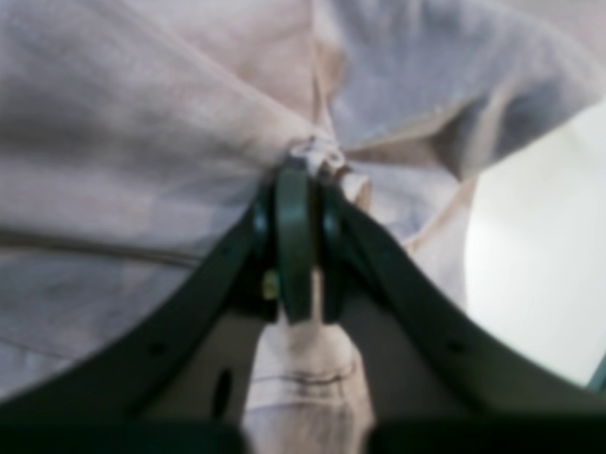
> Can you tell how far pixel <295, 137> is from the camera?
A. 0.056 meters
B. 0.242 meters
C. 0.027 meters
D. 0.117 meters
D. 0.117 meters
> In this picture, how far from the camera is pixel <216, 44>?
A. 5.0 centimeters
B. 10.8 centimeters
B. 10.8 centimeters
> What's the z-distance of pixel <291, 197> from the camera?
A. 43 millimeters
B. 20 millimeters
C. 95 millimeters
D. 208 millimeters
C. 95 millimeters
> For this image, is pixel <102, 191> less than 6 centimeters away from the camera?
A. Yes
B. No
B. No
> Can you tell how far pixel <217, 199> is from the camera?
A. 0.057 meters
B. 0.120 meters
B. 0.120 meters
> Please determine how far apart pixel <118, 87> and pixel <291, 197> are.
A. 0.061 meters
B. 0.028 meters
A. 0.061 meters
